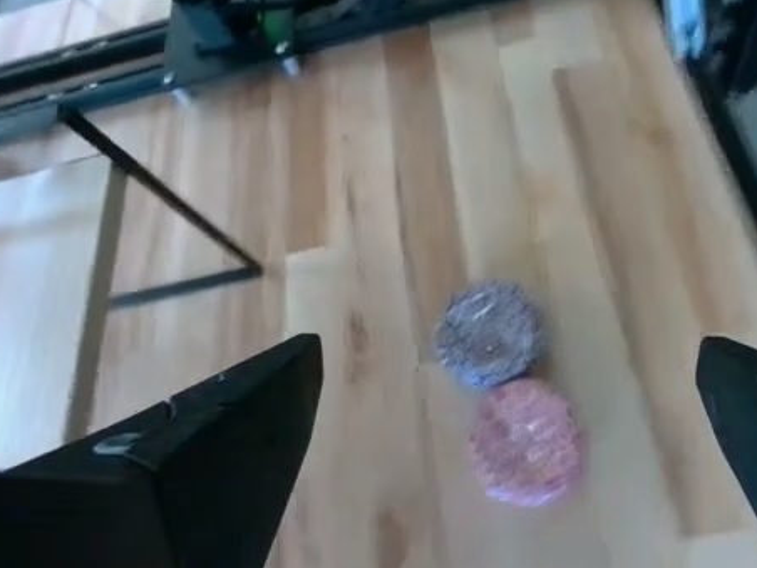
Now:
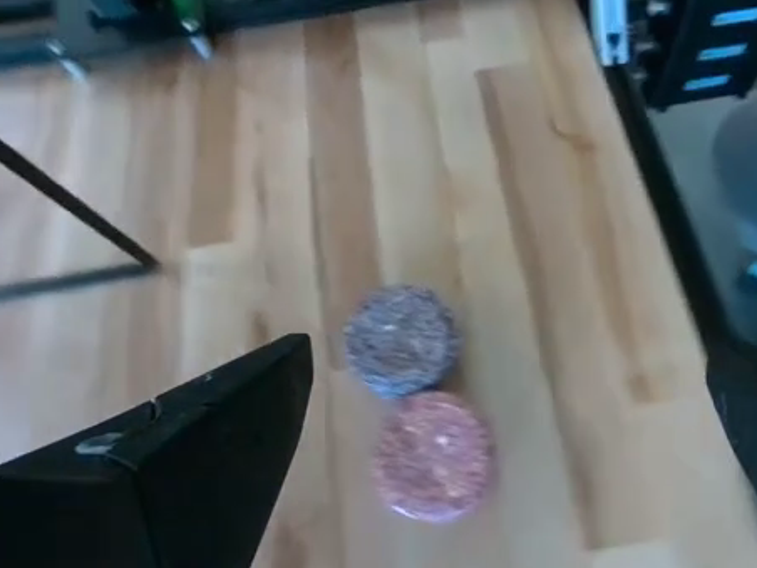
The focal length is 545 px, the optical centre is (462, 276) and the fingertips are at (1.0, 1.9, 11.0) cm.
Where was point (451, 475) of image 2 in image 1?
[543, 460]
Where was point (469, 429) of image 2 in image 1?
[559, 416]
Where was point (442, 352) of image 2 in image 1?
[529, 343]
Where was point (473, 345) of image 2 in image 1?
[558, 336]
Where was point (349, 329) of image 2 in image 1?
[440, 324]
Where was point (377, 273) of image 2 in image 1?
[463, 271]
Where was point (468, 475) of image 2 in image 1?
[559, 460]
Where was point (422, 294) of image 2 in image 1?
[507, 288]
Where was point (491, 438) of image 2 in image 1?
[580, 425]
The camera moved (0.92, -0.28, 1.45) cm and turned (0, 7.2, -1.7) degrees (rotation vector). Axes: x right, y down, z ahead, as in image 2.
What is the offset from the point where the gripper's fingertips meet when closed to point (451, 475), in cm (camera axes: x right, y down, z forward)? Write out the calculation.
In image 1: (543, 460)
Lens distortion: small
With the camera's turn undone = (543, 460) rotated by (0, -7.2, 1.7) degrees = (469, 459)
Shift in x = 469 − 451 = 18 px
Pixels from centre = 469 − 462 = 7 px
Depth = (focal length × move right − pixels from centre × move ahead) / shift = (545 × 0.92 − 7 × 1.45) / 18 = (501.4 − 10.15) / 18 = 491.25 / 18 = 27.3 cm
Right of the camera = (x − centre x) × depth / focal length = (451 − 462) × 27.3 / 545 = -0.6 cm
Down from the camera = (y − centre y) × depth / focal length = (475 − 276) × 27.3 / 545 = 10.0 cm
Offset = (right, down, depth) − fingertips = (-0.6, 10.0, 27.3) − (1.0, 1.9, 11.0) = (-1.6, 8.1, 16.3) cm
Between the fingers? no
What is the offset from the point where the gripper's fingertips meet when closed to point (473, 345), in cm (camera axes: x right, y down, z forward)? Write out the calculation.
In image 1: (558, 336)
Lens distortion: small
With the camera's turn undone = (558, 336) rotated by (0, -7.2, 1.7) degrees = (487, 337)
Shift in x = 487 − 473 = 14 px
Pixels from centre = 487 − 462 = 25 px
Depth = (focal length × move right − pixels from centre × move ahead) / shift = (545 × 0.92 − 25 × 1.45) / 14 = (501.4 − 36.25) / 14 = 465.15 / 14 = 33.2 cm
Right of the camera = (x − centre x) × depth / focal length = (473 − 462) × 33.2 / 545 = 0.7 cm
Down from the camera = (y − centre y) × depth / focal length = (345 − 276) × 33.2 / 545 = 4.2 cm
Offset = (right, down, depth) − fingertips = (0.7, 4.2, 33.2) − (1.0, 1.9, 11.0) = (-0.3, 2.3, 22.2) cm
Between the fingers? no
